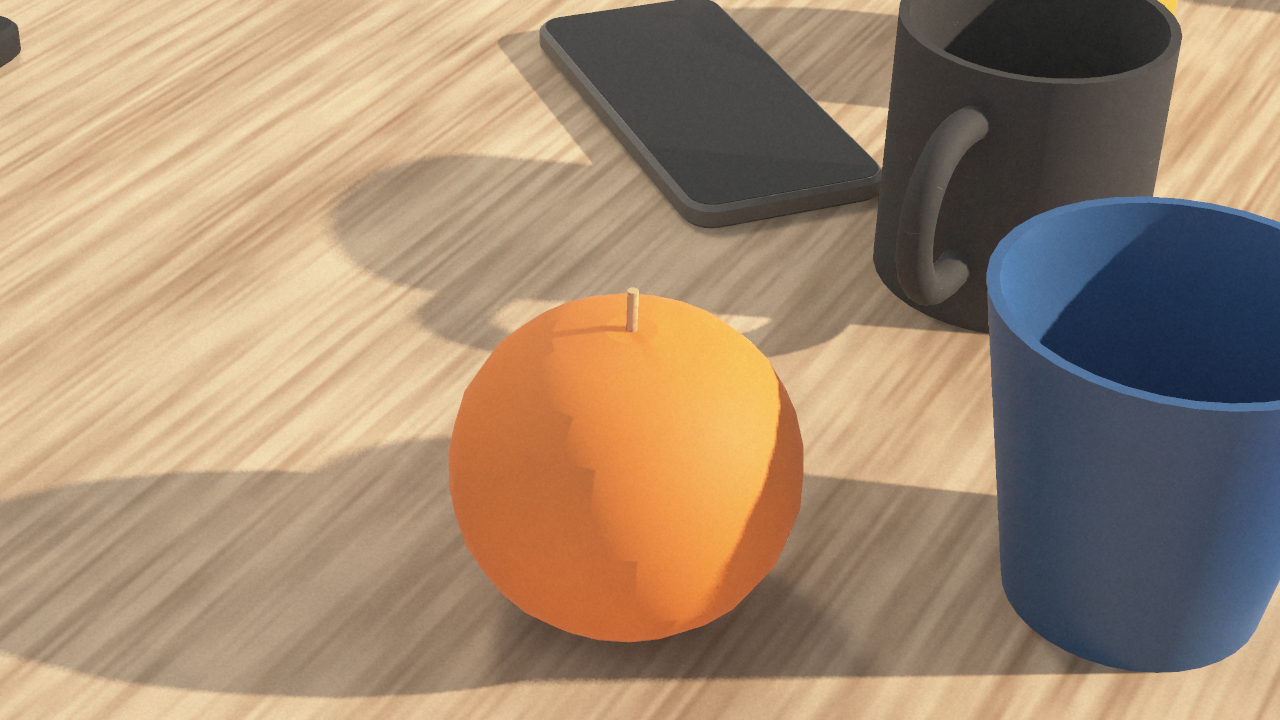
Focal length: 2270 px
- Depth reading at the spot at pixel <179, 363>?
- 0.62 metres.
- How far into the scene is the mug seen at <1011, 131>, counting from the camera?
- 0.61 metres.
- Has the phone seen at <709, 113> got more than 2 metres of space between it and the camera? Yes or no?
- No.
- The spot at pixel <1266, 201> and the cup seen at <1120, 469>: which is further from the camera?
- The spot at pixel <1266, 201>.
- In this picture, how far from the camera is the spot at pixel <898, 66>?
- 0.63 metres.
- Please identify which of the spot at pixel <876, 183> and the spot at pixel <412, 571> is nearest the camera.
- The spot at pixel <412, 571>.
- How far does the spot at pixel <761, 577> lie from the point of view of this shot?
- 0.51 metres.
